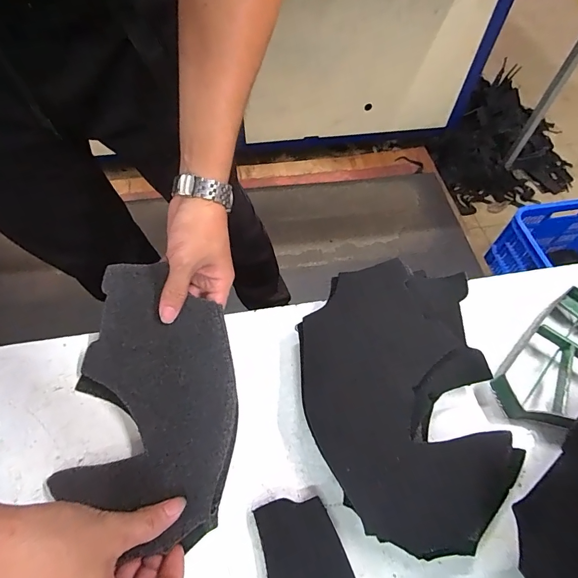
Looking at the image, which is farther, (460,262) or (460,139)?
(460,139)

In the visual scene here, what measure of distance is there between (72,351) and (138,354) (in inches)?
3.48

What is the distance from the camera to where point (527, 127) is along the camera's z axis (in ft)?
4.992

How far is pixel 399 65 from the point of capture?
1456 millimetres

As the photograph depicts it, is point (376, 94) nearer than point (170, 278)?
No

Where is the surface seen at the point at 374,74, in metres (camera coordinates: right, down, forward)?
(0.348, -0.879, 1.537)

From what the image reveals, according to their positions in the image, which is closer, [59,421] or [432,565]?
[432,565]

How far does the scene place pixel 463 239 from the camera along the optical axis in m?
1.243

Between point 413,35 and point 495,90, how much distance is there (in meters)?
0.569

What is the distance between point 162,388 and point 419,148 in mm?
1497

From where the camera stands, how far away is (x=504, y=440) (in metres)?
0.346

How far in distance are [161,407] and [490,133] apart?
66.78 inches

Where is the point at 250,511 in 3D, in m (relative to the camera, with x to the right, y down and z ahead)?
(-0.033, 0.195, 0.330)

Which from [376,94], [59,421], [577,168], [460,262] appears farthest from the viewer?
[577,168]

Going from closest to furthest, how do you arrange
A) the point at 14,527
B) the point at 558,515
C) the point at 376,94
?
the point at 14,527 < the point at 558,515 < the point at 376,94

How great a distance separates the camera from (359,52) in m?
1.534

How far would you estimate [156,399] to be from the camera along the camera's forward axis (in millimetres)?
353

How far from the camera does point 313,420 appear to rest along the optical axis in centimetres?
33.8

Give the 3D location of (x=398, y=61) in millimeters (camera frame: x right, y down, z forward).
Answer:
(422, -879, 1451)

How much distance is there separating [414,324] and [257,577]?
0.263 metres

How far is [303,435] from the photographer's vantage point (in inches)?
14.32

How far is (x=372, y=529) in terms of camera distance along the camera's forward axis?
302 mm

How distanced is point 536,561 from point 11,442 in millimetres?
438
